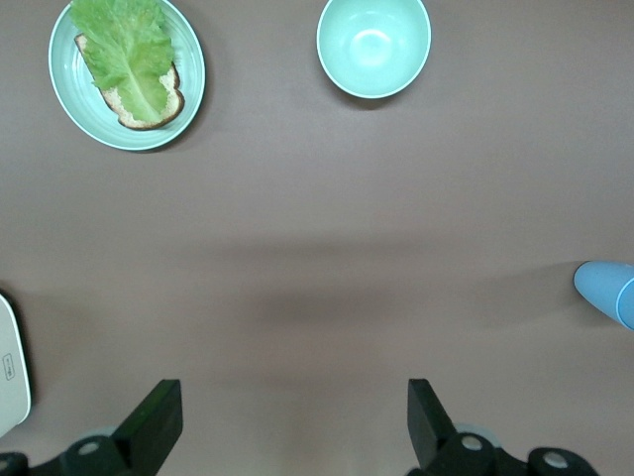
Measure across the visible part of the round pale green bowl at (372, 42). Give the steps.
Physical size ≈ 13.3 cm
Edges: (317, 49), (429, 49)
Apparent size = 429 - 317 = 112 px
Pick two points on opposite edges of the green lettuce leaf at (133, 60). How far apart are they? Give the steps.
Physical size ≈ 11.0 cm
Edges: (85, 60), (172, 60)
Apparent size = 172 - 85 = 87 px
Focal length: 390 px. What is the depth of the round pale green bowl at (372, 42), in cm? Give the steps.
Depth = focal length * physical size / apparent size = 390 * 13.3 / 112 = 46.3 cm
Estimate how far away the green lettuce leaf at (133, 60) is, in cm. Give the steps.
Depth = focal length * physical size / apparent size = 390 * 11.0 / 87 = 49.3 cm
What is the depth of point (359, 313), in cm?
57.6
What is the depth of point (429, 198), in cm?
53.9
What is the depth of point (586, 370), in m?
0.592
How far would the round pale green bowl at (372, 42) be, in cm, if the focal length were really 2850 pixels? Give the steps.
Depth = focal length * physical size / apparent size = 2850 * 13.3 / 112 = 338.4 cm
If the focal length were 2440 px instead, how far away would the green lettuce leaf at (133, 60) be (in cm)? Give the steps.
Depth = focal length * physical size / apparent size = 2440 * 11.0 / 87 = 308.5 cm
